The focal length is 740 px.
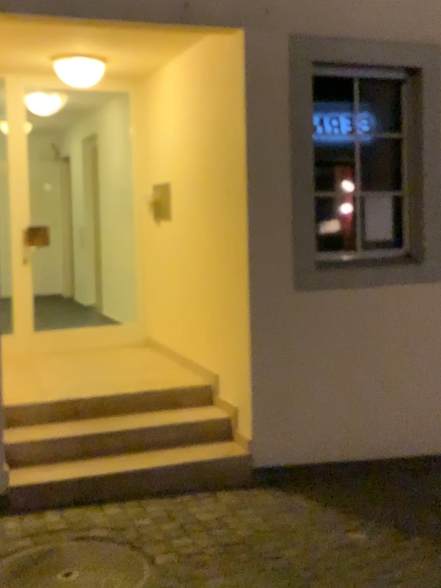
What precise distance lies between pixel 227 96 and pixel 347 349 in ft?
5.64

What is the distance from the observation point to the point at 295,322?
14.7ft

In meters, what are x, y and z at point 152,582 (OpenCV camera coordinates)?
(-0.28, 1.18, 3.15)

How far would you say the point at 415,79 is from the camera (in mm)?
4739

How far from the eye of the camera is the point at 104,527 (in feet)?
12.1

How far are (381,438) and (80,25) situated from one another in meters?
3.10

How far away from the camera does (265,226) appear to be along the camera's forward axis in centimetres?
438

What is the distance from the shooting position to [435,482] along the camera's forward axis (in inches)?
177

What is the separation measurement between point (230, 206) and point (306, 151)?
22.6 inches

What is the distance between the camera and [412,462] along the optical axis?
191 inches

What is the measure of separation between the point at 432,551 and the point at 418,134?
8.53ft

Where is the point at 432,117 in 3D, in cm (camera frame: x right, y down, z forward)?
(139, -115, 473)

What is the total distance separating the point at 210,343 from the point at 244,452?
73cm

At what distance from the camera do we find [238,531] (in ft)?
12.0

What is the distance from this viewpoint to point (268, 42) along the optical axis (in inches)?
168

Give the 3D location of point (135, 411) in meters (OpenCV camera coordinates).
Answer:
(-0.52, 0.71, 4.61)

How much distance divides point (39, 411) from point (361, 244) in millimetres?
2265

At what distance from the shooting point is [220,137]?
4409mm
